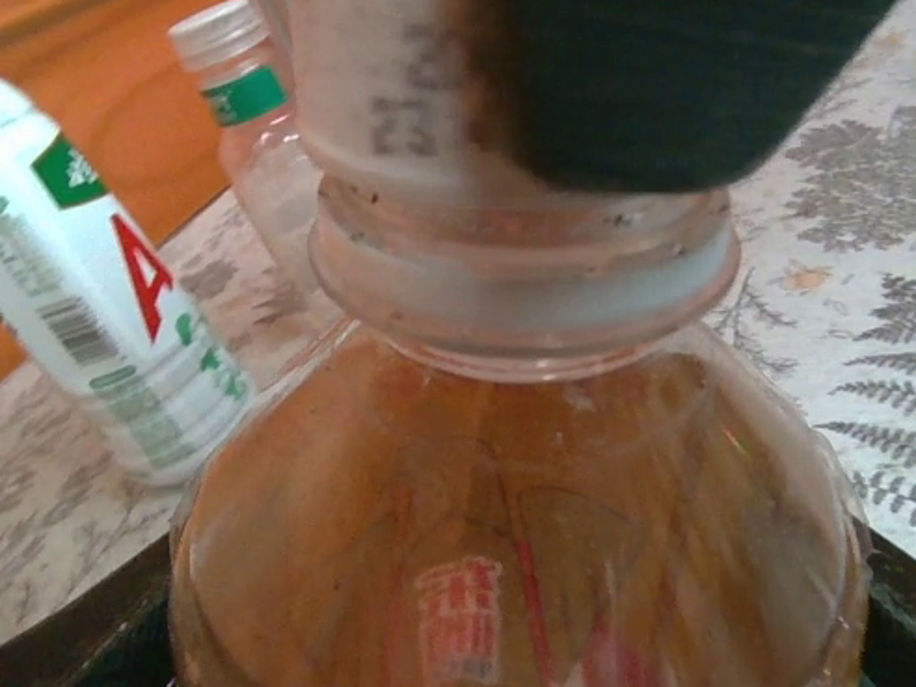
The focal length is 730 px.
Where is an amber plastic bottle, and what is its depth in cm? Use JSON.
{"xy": [533, 499], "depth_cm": 6.6}
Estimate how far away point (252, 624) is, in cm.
6.1
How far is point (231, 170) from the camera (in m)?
0.35
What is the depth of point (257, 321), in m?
0.42
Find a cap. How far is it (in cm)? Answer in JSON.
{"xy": [228, 28], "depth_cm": 31.6}
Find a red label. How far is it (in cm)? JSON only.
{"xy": [136, 252], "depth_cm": 28.4}
